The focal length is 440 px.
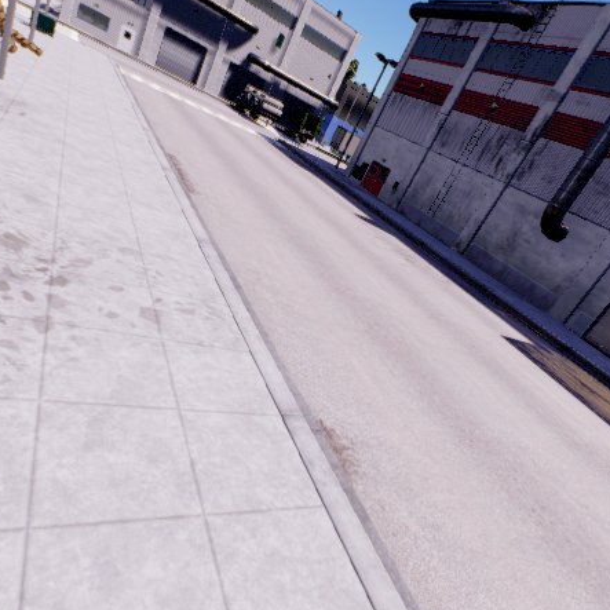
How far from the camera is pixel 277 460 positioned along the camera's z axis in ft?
14.9

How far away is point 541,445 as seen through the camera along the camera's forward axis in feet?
28.3

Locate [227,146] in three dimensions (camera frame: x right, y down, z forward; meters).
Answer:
(-4.26, -8.73, 24.66)

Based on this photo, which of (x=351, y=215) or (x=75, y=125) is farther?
(x=351, y=215)

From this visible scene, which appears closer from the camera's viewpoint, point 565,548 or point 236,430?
point 236,430

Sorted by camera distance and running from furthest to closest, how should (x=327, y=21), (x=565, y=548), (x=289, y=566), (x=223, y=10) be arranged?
(x=327, y=21) > (x=223, y=10) > (x=565, y=548) > (x=289, y=566)

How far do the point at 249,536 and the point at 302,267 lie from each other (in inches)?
335

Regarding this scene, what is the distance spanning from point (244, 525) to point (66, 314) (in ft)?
10.4

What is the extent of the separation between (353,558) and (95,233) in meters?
6.17

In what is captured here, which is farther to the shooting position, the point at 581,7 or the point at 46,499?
the point at 581,7

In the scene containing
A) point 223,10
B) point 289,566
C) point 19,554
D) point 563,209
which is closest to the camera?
point 19,554

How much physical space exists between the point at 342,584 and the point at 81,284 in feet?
15.3

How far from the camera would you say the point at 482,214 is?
90.6 ft

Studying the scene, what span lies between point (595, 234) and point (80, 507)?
2536 cm

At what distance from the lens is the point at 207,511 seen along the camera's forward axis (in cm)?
365

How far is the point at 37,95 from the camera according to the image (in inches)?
538

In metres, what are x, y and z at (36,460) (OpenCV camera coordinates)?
(-2.07, 1.20, 3.38)

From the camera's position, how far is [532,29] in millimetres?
27607

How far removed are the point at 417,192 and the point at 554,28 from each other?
12.1m

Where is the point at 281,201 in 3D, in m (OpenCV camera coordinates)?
(-0.95, -4.18, 18.05)

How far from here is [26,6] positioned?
144 ft

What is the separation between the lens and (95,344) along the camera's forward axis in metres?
4.86

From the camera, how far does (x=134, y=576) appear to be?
2.96 m
